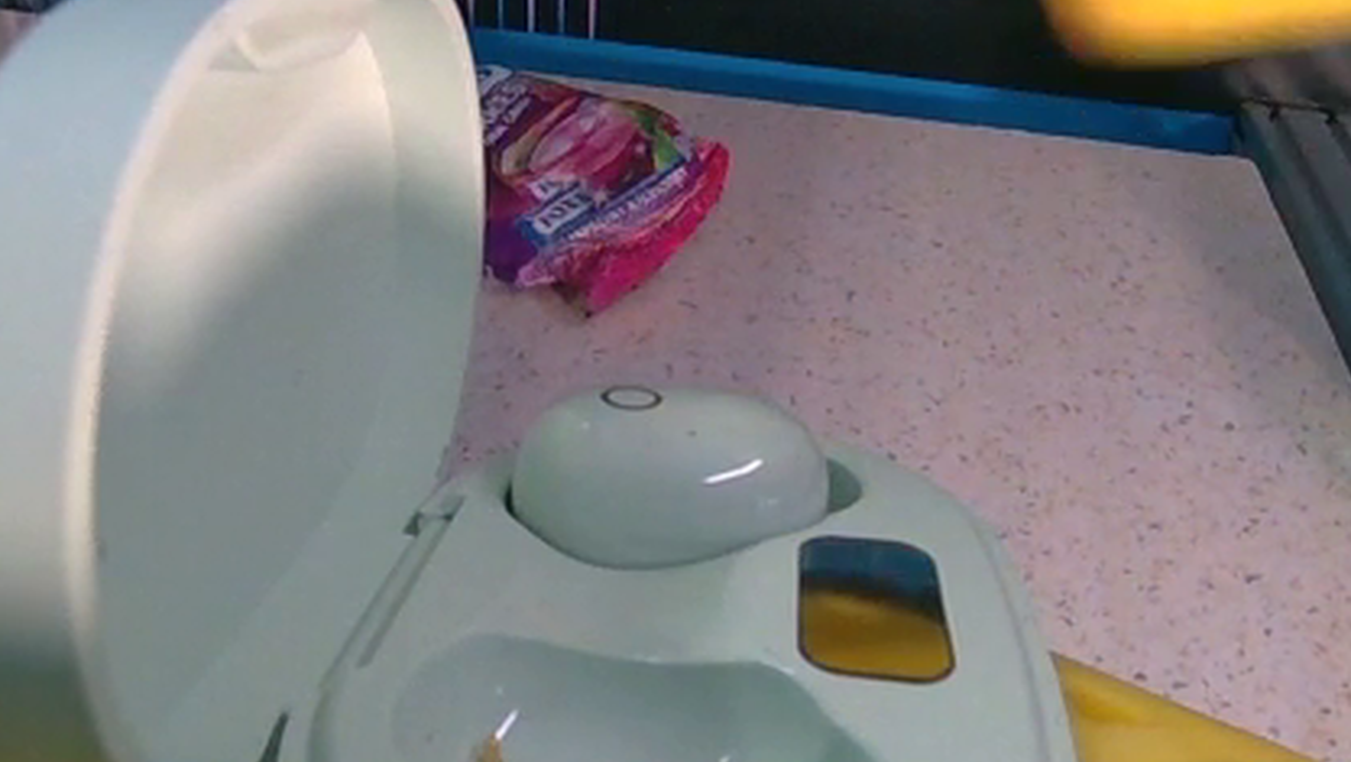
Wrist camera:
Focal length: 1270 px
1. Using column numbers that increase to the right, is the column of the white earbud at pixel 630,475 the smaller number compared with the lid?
No
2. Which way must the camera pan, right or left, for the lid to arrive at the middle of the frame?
Left
